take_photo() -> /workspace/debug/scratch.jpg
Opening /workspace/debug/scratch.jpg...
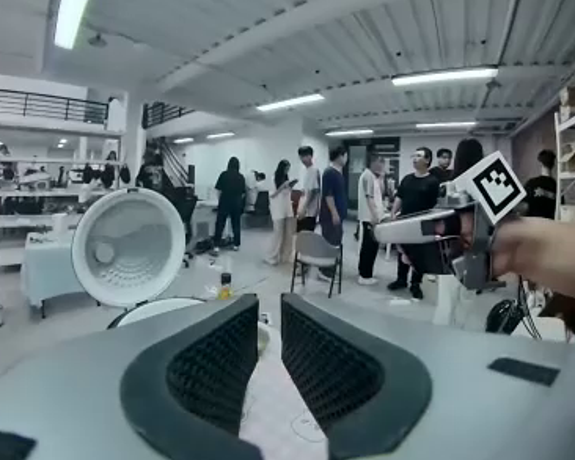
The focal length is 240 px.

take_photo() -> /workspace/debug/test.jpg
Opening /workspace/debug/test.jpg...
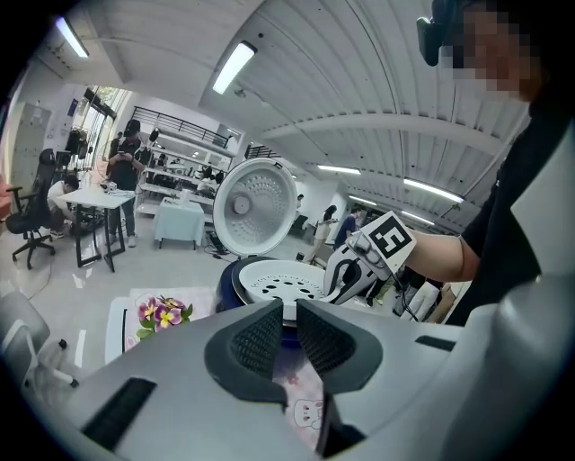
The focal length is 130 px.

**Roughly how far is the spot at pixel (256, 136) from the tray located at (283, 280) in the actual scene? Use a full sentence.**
The estimated distance from the tray located at (283, 280) to the spot at pixel (256, 136) is 411 cm.

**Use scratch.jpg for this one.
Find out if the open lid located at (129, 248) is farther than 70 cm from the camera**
No

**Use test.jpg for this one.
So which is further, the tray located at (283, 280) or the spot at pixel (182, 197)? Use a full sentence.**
Given the tray located at (283, 280) and the spot at pixel (182, 197), the farther one from the lens is the spot at pixel (182, 197).

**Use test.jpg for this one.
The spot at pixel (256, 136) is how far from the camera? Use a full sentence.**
The z-distance from the camera to the spot at pixel (256, 136) is 323 cm.

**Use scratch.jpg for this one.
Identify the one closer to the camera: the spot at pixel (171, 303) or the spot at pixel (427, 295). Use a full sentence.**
Of the spot at pixel (171, 303) and the spot at pixel (427, 295), the one in front from the camera's view is the spot at pixel (171, 303).

